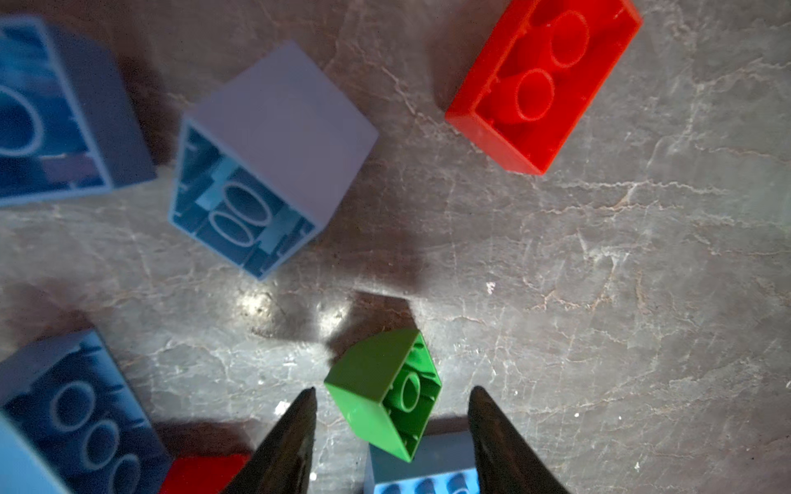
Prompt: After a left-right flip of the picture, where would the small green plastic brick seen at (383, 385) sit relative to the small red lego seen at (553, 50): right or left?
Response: Right

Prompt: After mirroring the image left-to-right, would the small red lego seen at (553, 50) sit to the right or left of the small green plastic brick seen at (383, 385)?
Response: Left

